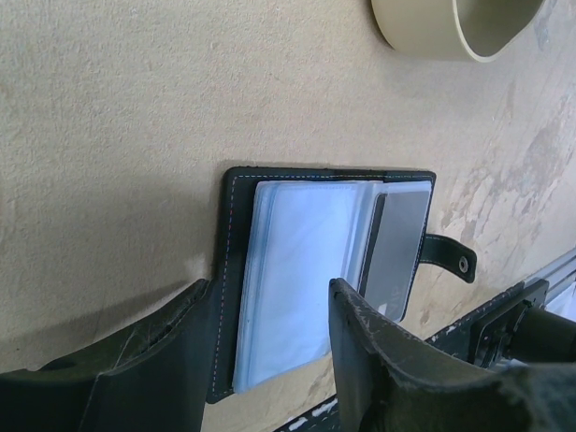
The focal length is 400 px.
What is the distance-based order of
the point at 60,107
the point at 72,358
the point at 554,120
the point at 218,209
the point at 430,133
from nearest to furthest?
the point at 72,358, the point at 60,107, the point at 218,209, the point at 430,133, the point at 554,120

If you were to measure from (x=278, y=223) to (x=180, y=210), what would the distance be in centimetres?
4.2

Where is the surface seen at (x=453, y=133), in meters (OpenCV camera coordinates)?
(0.108, -0.054, 0.260)

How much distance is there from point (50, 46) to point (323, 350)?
0.18m

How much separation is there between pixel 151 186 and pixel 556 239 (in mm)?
549

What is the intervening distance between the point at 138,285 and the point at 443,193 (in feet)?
0.69

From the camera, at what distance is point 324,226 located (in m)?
0.19

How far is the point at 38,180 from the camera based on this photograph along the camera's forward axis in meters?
0.11

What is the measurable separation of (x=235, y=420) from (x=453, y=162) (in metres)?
0.21

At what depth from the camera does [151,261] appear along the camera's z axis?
14.3 cm

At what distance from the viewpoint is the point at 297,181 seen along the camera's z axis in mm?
171

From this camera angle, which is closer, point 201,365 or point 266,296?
point 201,365

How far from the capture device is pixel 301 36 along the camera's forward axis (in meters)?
0.16

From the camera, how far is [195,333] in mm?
108

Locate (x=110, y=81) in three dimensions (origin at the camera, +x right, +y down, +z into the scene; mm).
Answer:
(-52, -39, 118)

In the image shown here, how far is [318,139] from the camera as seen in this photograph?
180mm

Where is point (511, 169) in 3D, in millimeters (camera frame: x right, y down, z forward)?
(193, -40, 343)

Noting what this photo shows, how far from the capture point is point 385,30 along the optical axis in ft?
0.58

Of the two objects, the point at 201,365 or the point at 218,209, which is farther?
the point at 218,209

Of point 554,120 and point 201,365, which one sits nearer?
point 201,365

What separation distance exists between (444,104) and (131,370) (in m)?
0.23

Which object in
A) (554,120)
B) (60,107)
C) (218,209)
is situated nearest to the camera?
(60,107)

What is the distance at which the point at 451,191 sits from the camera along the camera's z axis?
0.28m
